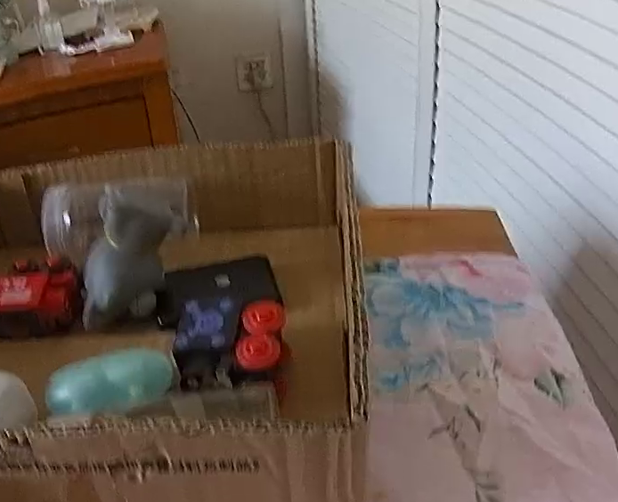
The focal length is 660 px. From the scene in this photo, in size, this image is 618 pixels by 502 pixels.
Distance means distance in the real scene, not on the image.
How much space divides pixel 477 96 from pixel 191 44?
990 millimetres

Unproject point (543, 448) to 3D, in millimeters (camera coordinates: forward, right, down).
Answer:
(280, 109, 84)

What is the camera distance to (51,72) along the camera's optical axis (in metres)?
1.104

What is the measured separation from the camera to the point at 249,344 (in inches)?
11.21

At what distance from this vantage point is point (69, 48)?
121.4cm

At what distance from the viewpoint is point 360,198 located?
1.327 m

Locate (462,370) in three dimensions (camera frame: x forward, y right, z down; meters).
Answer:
(0.329, 0.079, 0.058)

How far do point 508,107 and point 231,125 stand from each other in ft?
3.592

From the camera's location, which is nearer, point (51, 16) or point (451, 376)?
point (451, 376)

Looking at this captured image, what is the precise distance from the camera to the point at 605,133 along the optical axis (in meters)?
0.463

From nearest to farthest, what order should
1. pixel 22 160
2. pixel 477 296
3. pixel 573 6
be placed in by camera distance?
1. pixel 477 296
2. pixel 573 6
3. pixel 22 160

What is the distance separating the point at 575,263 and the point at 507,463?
30.1 centimetres

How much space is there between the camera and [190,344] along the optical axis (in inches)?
11.41

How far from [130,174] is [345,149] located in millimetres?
136

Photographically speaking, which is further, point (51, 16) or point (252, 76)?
point (252, 76)

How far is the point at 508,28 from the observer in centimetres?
57.9

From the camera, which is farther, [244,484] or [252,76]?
[252,76]

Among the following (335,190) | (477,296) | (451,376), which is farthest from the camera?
(335,190)

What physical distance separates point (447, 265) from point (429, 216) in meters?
0.065

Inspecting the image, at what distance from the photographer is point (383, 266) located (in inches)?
16.29

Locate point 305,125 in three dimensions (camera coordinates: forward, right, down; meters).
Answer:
(1.647, -0.004, -0.315)

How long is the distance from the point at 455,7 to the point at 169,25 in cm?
94.3

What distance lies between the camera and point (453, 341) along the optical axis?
1.144 feet
